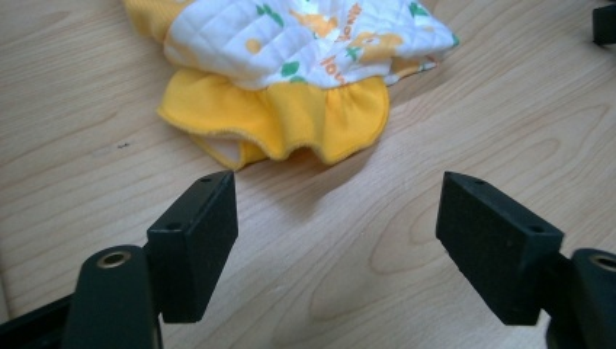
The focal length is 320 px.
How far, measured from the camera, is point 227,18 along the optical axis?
0.130 meters

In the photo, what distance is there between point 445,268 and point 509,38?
0.170m

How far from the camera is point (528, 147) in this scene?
161 mm

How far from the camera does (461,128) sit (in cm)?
16.4

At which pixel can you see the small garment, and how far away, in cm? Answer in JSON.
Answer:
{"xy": [291, 109], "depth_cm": 12.2}

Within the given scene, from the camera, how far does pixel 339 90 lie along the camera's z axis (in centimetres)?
14.7

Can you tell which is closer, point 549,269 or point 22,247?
point 549,269

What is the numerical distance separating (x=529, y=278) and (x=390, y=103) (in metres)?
0.119

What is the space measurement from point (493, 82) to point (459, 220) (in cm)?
13.5

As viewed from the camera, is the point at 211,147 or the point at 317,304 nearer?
the point at 317,304

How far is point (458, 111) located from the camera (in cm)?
17.0

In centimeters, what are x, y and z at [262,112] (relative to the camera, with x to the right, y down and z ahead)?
(-2.1, -2.8, 14.2)

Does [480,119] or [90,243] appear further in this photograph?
[480,119]

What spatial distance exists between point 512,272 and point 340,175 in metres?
0.085

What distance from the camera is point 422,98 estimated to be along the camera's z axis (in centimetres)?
17.3

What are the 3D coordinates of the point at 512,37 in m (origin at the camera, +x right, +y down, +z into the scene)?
(0.135, -0.092, 0.208)

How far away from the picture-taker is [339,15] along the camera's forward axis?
17.8 cm

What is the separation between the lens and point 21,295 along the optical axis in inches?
4.37
